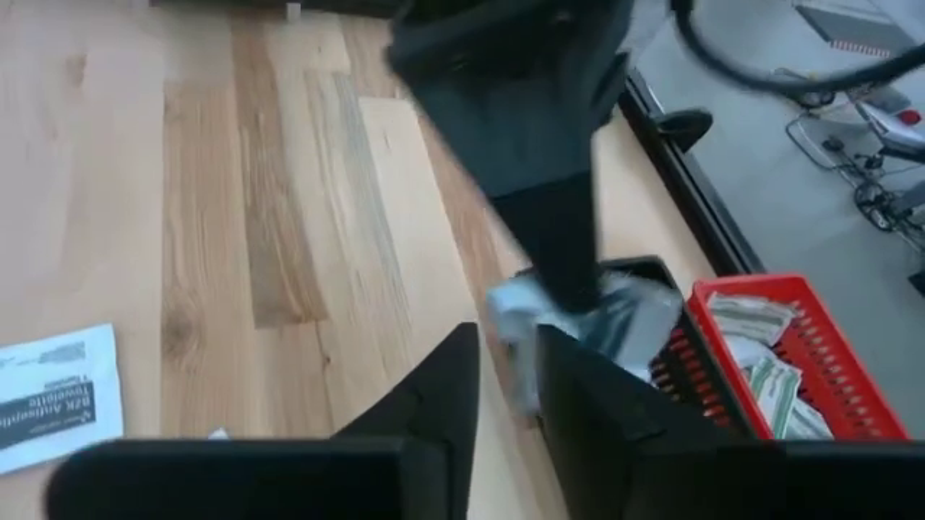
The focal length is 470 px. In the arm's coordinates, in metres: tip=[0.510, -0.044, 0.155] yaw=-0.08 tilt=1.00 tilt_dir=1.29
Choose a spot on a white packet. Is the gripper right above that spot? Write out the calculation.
White packet: at (59, 370)
Spot straight below the gripper: (388, 472)
Error right in the image ≈ -0.156 m
Error up in the image ≈ 0.033 m
Image right, in the arm's axes = (cos(yaw), sin(yaw)) = (cos(-0.08), sin(-0.08)) = (0.997, -0.080)
Image up, in the arm's axes = (-sin(yaw), cos(yaw)) = (0.080, 0.997)
Move = error right · image right + error up · image up = -0.156 · (0.997, -0.080) + 0.033 · (0.080, 0.997) = (-0.153, 0.045) m
Target = tip + move = (0.510, -0.044) + (-0.153, 0.045) = (0.357, 0.001) m
Length of the move = √((-0.153)² + 0.045²) = 0.159 m
Lined up (within 0.02 m)? 0.159 ≥ 0.02, so no
